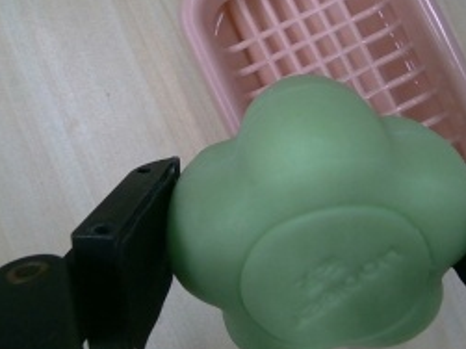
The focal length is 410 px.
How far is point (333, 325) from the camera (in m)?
0.073
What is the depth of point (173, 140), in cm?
17.3
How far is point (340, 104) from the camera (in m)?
0.068
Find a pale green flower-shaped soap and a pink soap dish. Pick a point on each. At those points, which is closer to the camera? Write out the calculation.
Pale green flower-shaped soap: at (325, 214), depth ≈ 6.4 cm
Pink soap dish: at (312, 4), depth ≈ 16.0 cm
Compare the depths: 6.4 < 16.0
Closer to the camera: pale green flower-shaped soap
